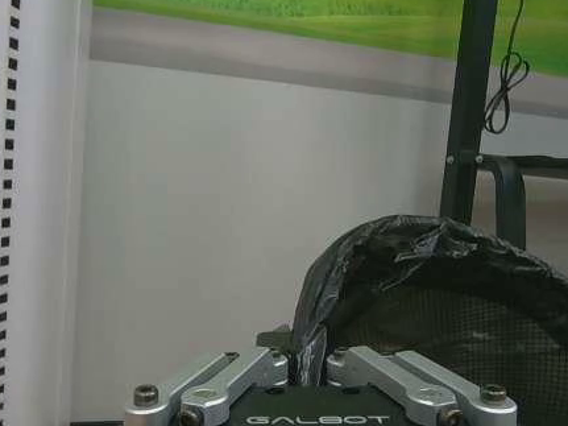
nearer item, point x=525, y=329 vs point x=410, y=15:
point x=525, y=329
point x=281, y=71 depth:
93.0 centimetres
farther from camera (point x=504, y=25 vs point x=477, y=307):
point x=504, y=25
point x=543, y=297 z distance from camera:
29.5 centimetres
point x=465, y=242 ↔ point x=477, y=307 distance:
4.7 centimetres
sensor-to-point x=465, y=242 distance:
28.1 centimetres
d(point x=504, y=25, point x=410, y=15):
20.6 centimetres
